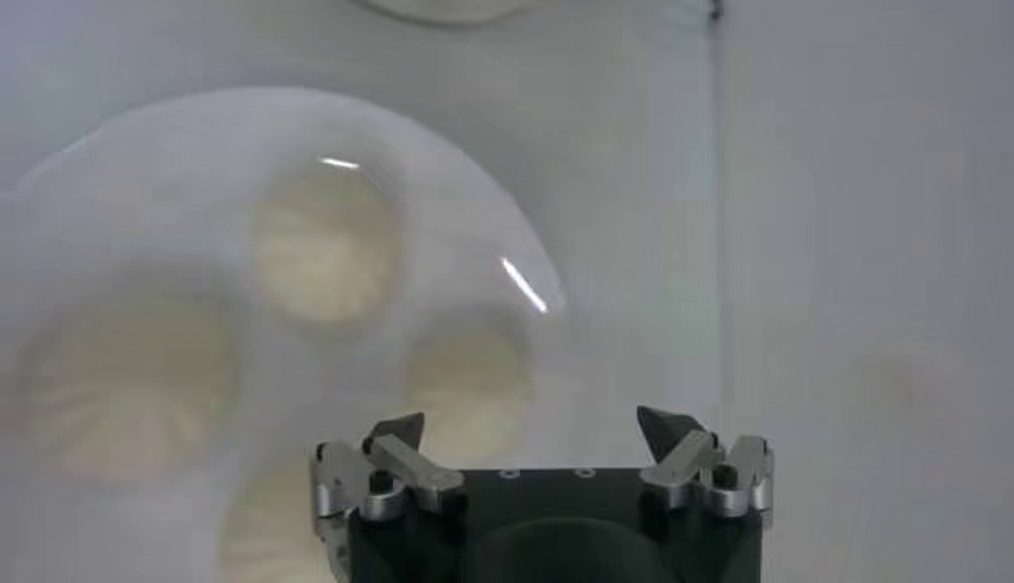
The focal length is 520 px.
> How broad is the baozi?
approx. 8.4 centimetres
